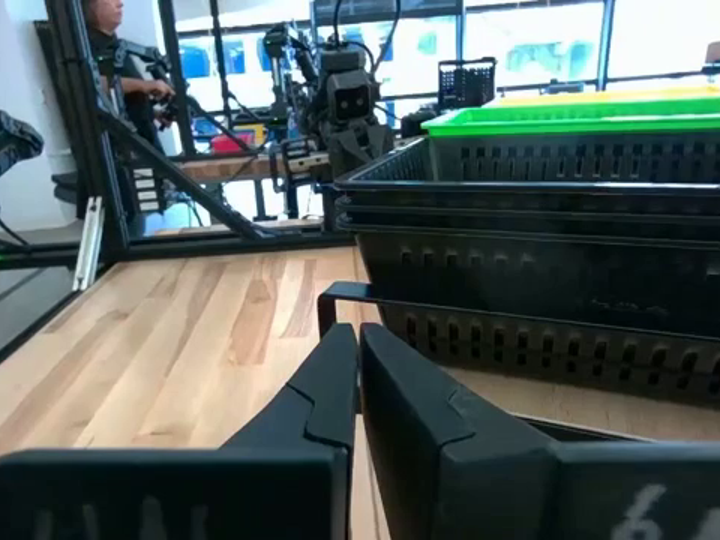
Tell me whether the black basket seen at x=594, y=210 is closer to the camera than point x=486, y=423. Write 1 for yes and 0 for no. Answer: 0
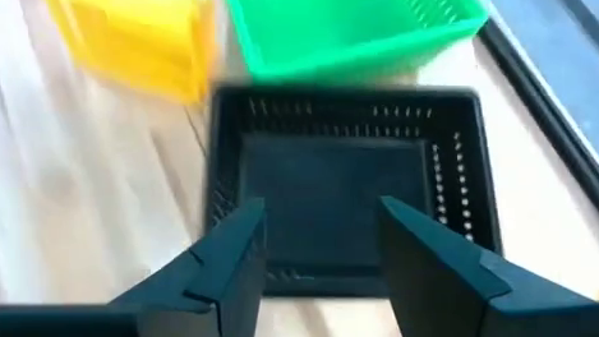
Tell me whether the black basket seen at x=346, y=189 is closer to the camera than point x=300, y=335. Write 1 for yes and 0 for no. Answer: 1
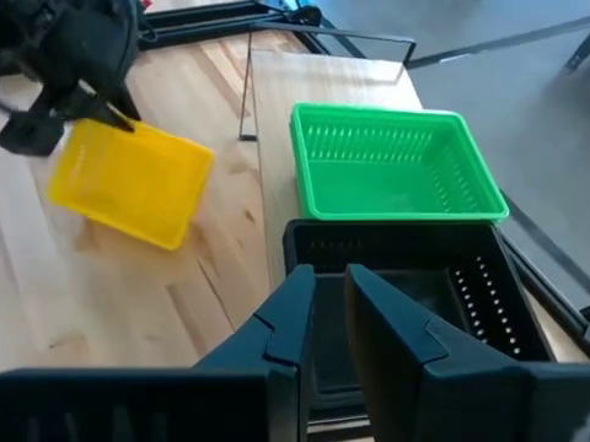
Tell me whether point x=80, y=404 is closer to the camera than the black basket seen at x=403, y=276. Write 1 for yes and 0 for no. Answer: 1
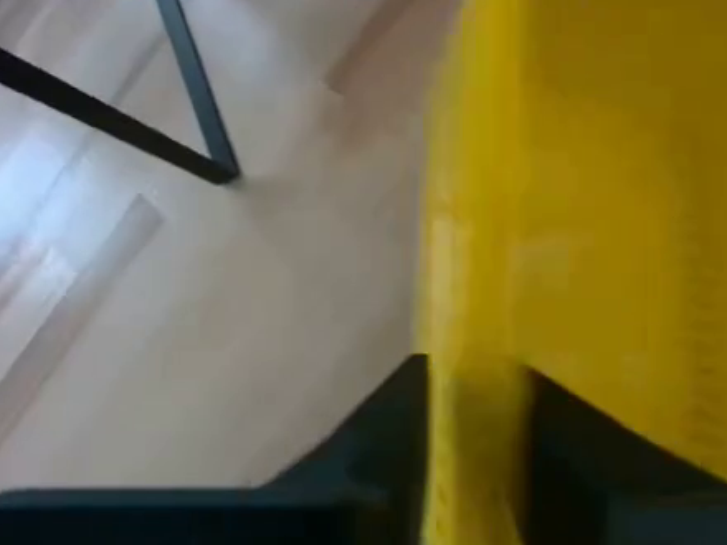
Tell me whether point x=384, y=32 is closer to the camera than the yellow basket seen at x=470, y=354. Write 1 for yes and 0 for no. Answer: 0
